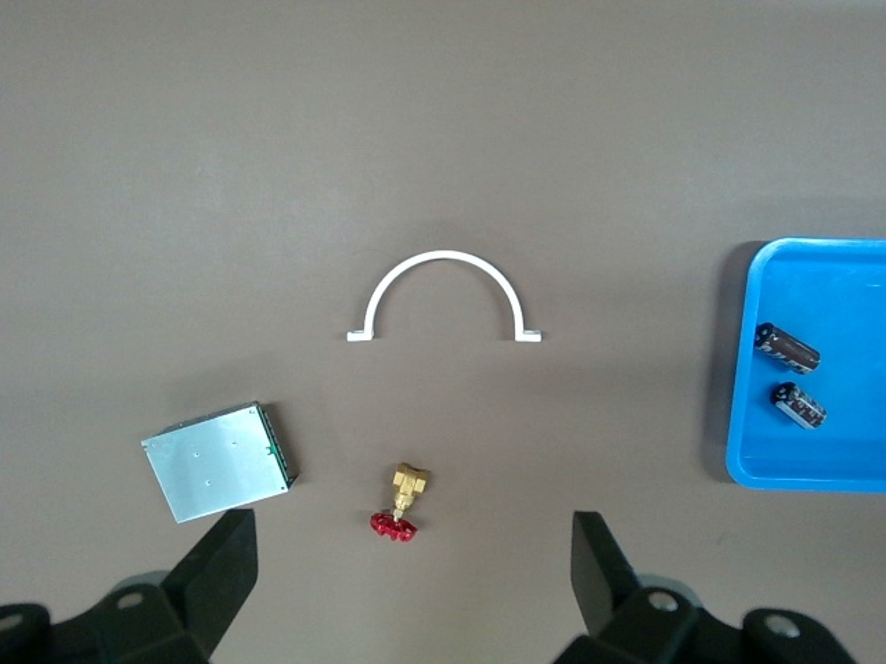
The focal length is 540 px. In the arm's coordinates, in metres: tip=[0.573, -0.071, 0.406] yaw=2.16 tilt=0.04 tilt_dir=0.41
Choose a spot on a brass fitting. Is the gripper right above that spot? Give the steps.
Brass fitting: at (410, 480)
Going straight down, the gripper lands at: (441, 346)
Offset right in the picture ≈ -0.035 m
Offset up in the picture ≈ -0.143 m
Picture right, in the arm's axes = (cos(yaw), sin(yaw)) = (cos(2.16), sin(2.16)) = (-0.556, 0.831)
Picture up, in the arm's axes = (-sin(yaw), cos(yaw)) = (-0.831, -0.556)
Move = offset right × picture right + offset up × picture up = -0.035 × (-0.556, 0.831) + (-0.143) × (-0.831, -0.556) = (0.138, 0.050) m
New position = tip + move = (0.573, -0.071) + (0.138, 0.050) = (0.711, -0.021) m
Distance to move = √(0.138² + 0.050²) = 0.147 m
Lined up (within 0.02 m)? 0.147 ≥ 0.02, so no
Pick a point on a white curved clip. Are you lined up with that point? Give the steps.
White curved clip: at (362, 335)
Going straight down, the gripper lands at: (441, 346)
Offset right in the picture ≈ -0.079 m
Offset up in the picture ≈ 0.017 m
Picture right, in the arm's axes = (cos(yaw), sin(yaw)) = (cos(2.16), sin(2.16)) = (-0.556, 0.831)
Picture up, in the arm's axes = (-sin(yaw), cos(yaw)) = (-0.831, -0.556)
Move = offset right × picture right + offset up × picture up = -0.079 × (-0.556, 0.831) + 0.017 × (-0.831, -0.556) = (0.030, -0.075) m
New position = tip + move = (0.573, -0.071) + (0.030, -0.075) = (0.603, -0.146) m
Distance to move = √(0.030² + (-0.075)²) = 0.081 m
Lined up (within 0.02 m)? 0.081 ≥ 0.02, so no
